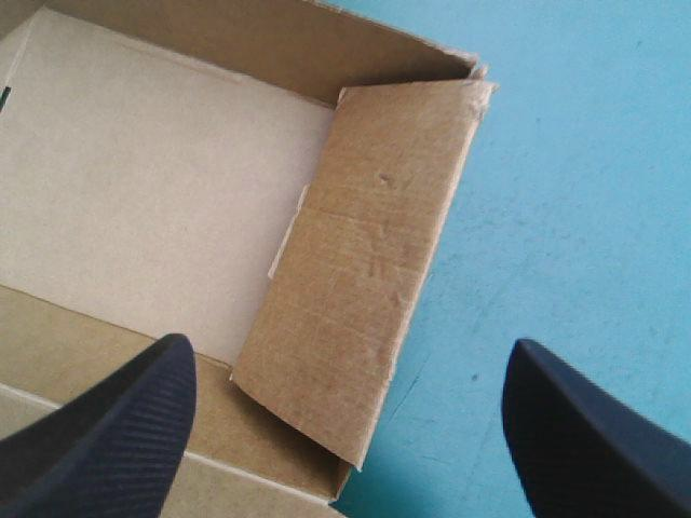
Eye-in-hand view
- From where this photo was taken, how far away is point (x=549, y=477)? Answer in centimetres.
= 9.9
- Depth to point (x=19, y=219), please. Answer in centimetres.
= 33.8
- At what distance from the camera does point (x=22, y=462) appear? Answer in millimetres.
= 70
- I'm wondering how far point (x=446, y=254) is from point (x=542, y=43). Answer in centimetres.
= 15.6
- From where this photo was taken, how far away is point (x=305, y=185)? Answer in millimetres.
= 346
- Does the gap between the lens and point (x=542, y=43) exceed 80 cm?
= No.
